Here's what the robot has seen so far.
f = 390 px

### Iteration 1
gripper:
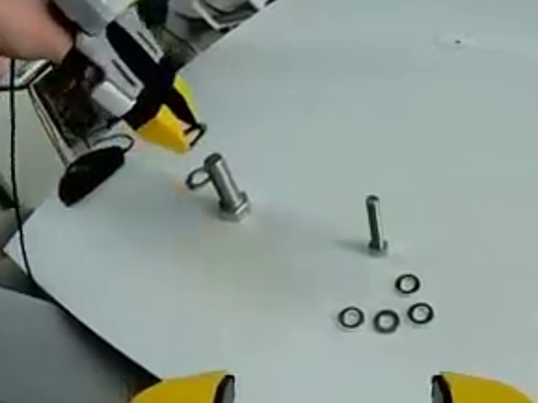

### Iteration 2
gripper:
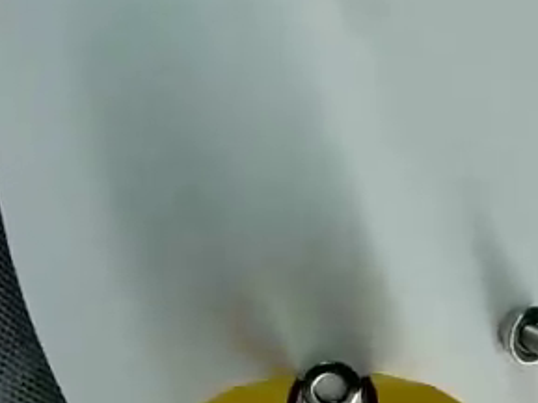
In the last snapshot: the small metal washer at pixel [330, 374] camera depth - 0.12 m
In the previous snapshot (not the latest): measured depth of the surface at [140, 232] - 0.42 m
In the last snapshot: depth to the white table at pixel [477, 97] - 0.13 m
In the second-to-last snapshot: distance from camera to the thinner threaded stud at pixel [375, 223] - 0.29 m
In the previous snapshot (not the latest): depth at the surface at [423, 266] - 0.29 m
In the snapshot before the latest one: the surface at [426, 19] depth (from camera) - 0.62 m
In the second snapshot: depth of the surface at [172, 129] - 0.14 m
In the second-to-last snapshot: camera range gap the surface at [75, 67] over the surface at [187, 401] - 0.17 m
